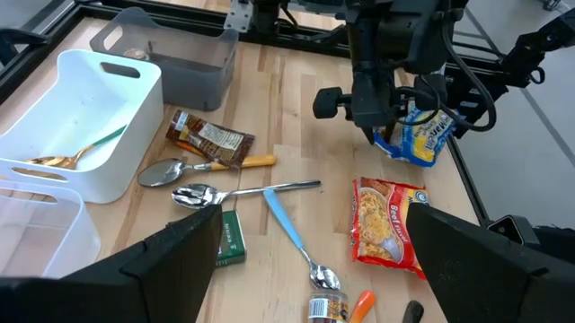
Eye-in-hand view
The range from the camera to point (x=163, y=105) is 47.6 cm.
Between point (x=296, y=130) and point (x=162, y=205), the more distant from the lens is point (x=296, y=130).
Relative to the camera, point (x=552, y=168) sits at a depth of 182.9 cm.
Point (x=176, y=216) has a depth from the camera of 36.7 cm.
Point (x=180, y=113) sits 42.2 cm from the camera.
